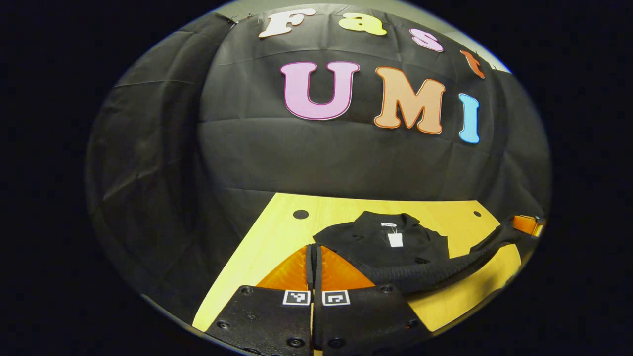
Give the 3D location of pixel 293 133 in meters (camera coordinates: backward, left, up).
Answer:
(-0.581, 0.089, 0.206)

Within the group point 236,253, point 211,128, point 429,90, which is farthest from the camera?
point 211,128

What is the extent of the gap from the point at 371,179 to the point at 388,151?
0.156 m

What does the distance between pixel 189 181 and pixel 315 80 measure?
72.7 cm

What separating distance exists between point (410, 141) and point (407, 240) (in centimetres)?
43.5

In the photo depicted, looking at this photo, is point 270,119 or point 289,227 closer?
point 289,227

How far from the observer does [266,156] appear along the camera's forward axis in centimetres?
62.4

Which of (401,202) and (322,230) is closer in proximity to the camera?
(322,230)

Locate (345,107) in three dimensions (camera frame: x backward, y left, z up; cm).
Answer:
(-52.3, -11.1, 31.0)

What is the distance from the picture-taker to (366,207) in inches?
21.94

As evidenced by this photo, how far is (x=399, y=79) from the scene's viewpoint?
42.6cm

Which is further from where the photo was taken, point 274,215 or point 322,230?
point 274,215

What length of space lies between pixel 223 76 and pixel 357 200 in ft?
2.963

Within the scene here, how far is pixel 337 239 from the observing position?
1.273 feet

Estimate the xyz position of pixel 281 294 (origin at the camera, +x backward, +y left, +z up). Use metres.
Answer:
(-0.061, 0.019, -0.071)

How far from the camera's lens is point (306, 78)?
49.0 cm

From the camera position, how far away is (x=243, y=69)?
0.483 metres

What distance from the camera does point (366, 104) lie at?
19.95 inches

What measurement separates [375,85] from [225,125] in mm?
654

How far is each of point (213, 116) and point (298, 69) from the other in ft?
1.479

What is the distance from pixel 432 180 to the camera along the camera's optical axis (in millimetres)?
586

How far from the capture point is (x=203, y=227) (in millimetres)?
605

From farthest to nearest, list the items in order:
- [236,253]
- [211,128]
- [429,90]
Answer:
1. [211,128]
2. [429,90]
3. [236,253]
